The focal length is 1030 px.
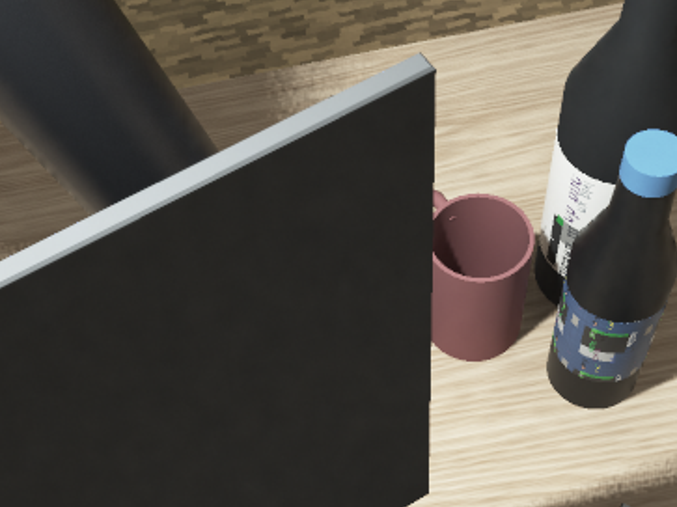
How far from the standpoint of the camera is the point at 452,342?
27.78 inches

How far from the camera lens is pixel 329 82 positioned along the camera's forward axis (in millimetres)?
876

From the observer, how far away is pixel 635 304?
1.911 feet

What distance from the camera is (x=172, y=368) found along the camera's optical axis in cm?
33.4

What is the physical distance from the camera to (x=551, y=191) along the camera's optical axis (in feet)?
2.189

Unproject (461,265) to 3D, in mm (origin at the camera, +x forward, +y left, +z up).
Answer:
(736, -87, -9)

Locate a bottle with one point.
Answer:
(620,278)

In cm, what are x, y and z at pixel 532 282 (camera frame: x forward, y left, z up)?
(75.3, -14.0, -2.1)

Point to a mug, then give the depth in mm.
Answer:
(478, 250), 721 mm

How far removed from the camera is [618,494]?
660 mm

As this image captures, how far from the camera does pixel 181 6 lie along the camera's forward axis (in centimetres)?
209.2

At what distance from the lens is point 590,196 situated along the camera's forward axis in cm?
62.8
